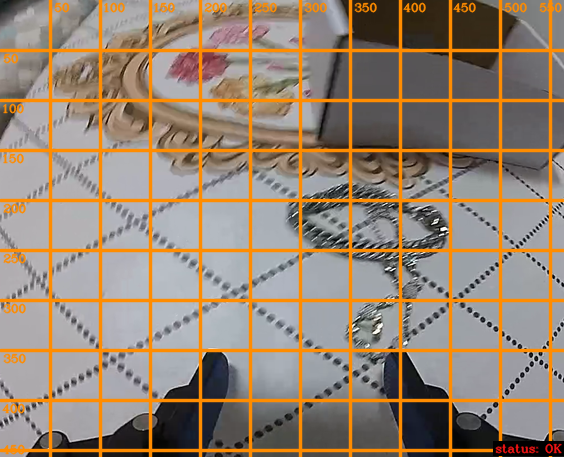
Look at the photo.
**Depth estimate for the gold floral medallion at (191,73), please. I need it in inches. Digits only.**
8.6

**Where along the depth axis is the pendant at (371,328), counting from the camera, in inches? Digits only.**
5.6

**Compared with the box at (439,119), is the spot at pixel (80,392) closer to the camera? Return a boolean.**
true

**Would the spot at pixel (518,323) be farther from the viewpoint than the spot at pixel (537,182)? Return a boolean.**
false

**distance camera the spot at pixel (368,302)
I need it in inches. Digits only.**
5.8

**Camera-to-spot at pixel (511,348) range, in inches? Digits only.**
5.5

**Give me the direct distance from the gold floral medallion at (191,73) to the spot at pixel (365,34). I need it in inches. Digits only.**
5.4

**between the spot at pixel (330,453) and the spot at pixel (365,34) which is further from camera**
spot at pixel (365,34)

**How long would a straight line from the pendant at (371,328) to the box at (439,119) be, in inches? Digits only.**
4.8

